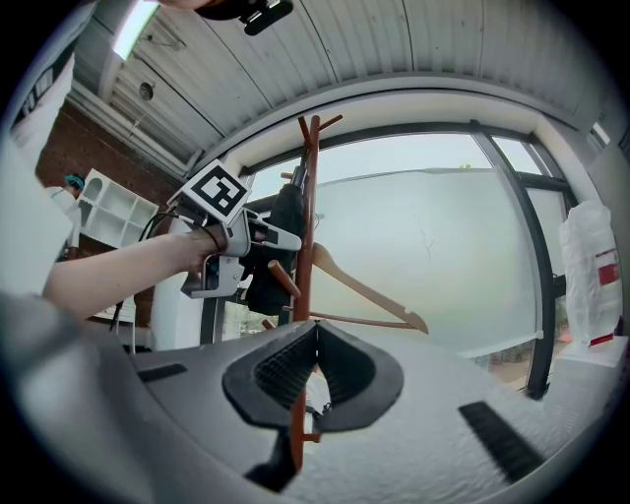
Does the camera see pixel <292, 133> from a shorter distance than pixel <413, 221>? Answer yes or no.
No.
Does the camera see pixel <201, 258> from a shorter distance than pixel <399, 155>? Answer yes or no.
Yes.
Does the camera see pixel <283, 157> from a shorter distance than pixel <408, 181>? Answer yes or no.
No.
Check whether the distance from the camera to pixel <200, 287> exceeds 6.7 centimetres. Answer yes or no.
Yes.
